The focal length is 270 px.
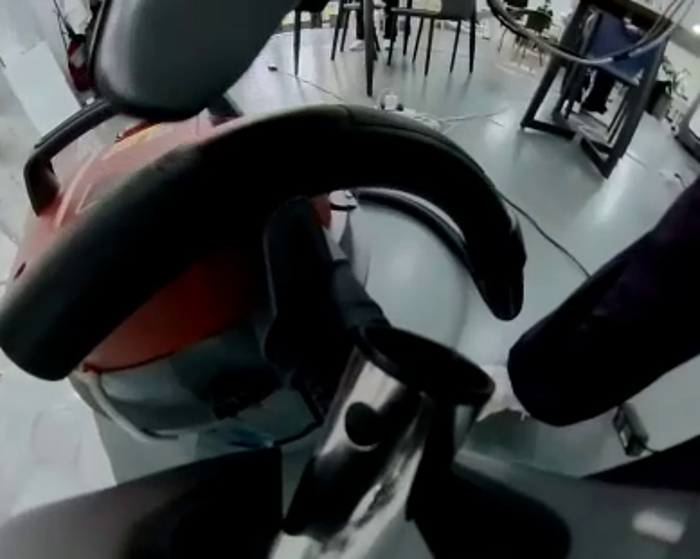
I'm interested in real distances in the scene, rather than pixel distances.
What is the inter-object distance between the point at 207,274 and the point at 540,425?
0.590 m

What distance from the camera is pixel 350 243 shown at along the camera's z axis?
209mm

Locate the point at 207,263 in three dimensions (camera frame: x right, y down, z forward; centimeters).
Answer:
(-5.9, -0.8, 10.5)

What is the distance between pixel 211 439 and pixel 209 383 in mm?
260

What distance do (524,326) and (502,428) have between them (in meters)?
0.233

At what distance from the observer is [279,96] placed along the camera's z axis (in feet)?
4.548

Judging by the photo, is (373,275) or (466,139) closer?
(373,275)

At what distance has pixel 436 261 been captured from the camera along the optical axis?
0.643 m

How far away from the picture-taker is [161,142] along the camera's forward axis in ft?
0.465

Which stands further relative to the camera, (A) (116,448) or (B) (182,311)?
(A) (116,448)

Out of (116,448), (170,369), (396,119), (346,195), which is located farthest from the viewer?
(116,448)

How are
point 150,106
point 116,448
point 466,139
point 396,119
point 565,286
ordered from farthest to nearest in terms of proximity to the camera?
point 466,139 > point 565,286 > point 116,448 > point 396,119 > point 150,106

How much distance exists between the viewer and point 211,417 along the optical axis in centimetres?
14.3

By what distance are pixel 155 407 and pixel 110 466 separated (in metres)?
0.501

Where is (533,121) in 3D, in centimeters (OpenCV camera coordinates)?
(87.2, -78.0, 109.2)

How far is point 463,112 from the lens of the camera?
3.913 feet

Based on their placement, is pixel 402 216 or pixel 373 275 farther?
pixel 402 216

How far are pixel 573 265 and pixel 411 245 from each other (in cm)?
46.8

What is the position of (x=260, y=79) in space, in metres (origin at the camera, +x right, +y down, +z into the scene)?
(-0.604, -1.404, 1.640)

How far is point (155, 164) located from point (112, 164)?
0.419 feet

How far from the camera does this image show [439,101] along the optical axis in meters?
1.266

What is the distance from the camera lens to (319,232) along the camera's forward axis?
11.0 cm

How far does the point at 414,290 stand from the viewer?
598 millimetres
